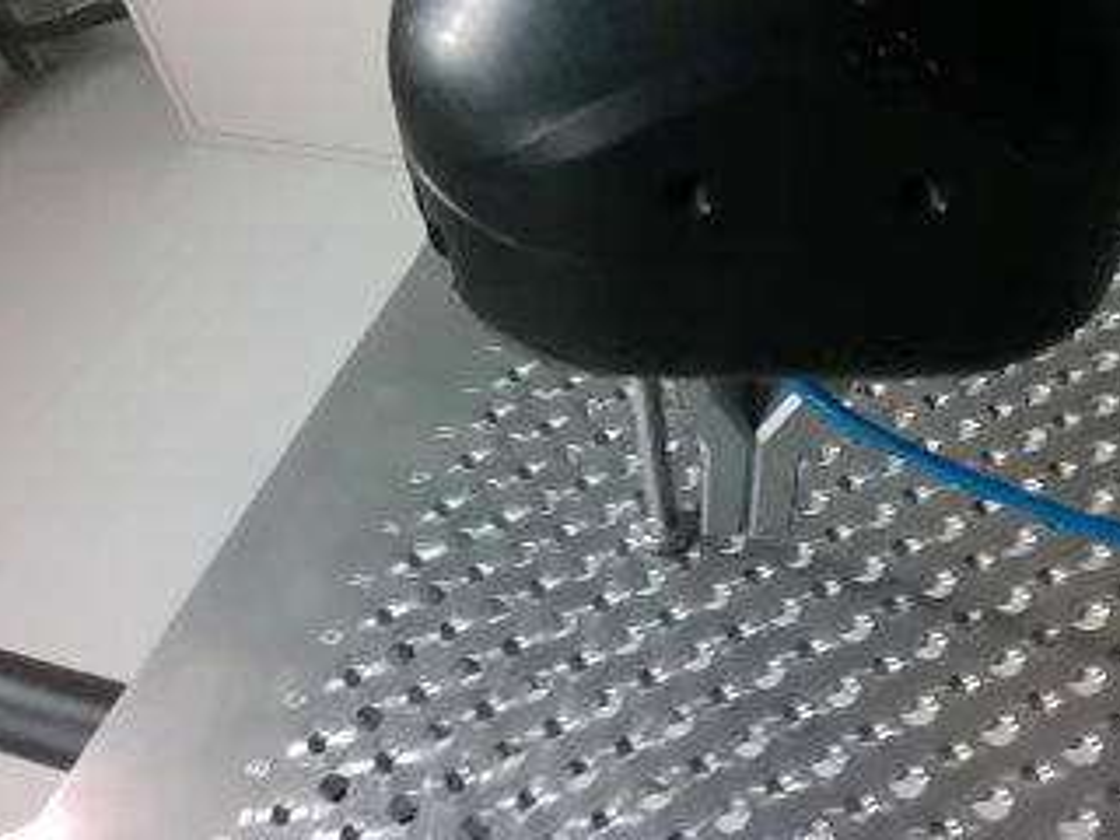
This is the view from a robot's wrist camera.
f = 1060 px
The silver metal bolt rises 6.3cm from the tabletop.
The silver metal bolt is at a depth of 31.6cm.
